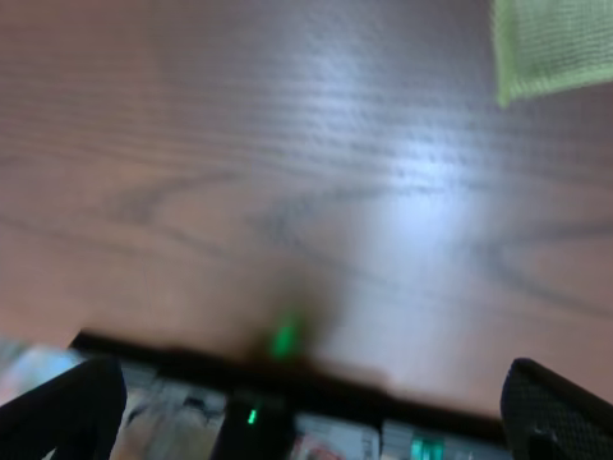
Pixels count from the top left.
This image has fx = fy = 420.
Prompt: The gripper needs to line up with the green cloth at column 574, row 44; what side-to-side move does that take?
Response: right by 8.8 cm

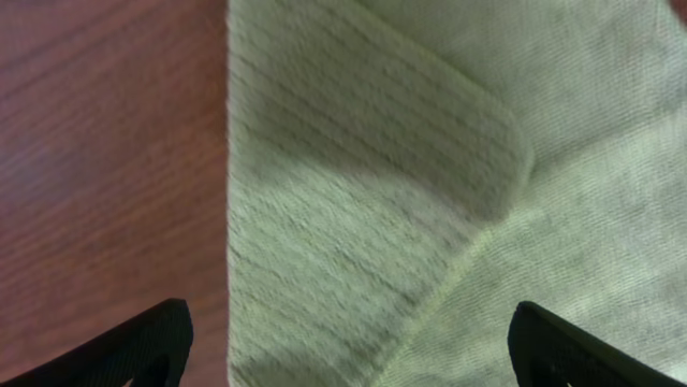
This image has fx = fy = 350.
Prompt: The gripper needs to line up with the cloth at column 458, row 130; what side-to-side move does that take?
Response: right by 5.0 cm

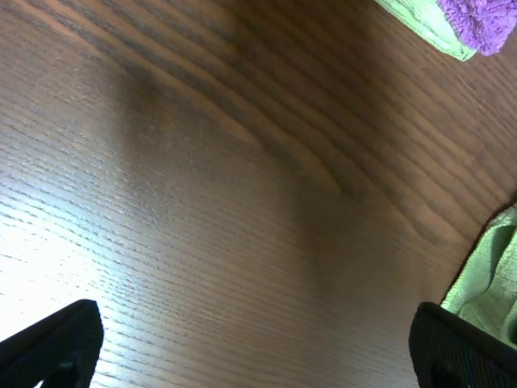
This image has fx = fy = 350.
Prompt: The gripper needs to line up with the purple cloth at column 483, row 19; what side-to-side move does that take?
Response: right by 12.3 cm

